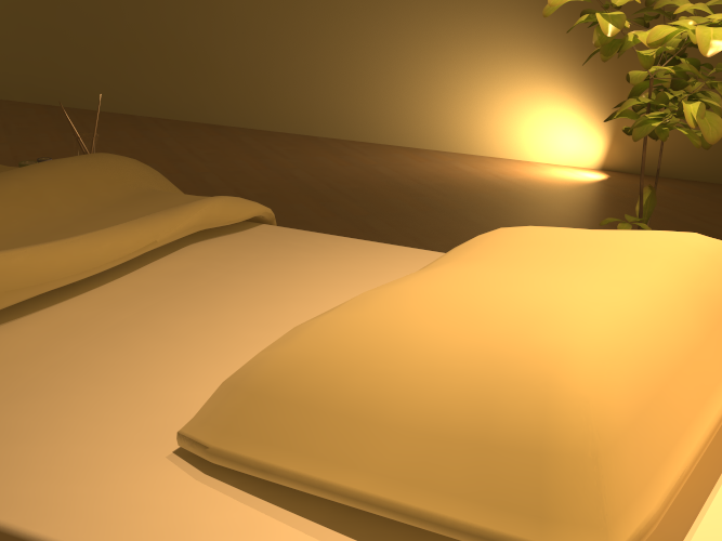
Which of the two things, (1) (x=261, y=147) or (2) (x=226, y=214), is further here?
(1) (x=261, y=147)

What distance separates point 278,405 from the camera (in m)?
0.98

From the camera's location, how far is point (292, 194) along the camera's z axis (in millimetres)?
3715

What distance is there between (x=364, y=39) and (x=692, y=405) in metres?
3.89

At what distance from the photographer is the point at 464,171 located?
425cm

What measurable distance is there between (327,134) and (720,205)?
6.34 feet

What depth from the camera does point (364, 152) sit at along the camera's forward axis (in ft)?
15.0

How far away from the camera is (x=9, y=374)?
1.18 m

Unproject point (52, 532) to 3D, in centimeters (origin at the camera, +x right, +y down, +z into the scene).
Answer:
(-28, 24, 88)

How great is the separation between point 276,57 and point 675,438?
4181 mm

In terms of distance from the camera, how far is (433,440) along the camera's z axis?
0.89 m

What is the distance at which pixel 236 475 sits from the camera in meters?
0.99

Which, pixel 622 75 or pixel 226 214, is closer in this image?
pixel 226 214

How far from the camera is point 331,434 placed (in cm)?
94

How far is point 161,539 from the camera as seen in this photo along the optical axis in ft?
2.89

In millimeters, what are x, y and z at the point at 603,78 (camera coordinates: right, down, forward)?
(1080, -858, 4300)

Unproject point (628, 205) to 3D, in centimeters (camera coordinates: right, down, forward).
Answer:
(104, -26, 380)

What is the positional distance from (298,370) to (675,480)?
1.23 feet

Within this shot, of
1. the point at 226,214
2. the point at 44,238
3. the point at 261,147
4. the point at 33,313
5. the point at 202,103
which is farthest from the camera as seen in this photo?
the point at 202,103

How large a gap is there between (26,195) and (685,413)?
121 cm

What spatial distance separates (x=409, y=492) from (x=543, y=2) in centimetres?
378

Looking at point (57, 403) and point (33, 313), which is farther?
point (33, 313)

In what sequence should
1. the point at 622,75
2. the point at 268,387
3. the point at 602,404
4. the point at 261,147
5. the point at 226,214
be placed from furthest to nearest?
1. the point at 261,147
2. the point at 622,75
3. the point at 226,214
4. the point at 268,387
5. the point at 602,404
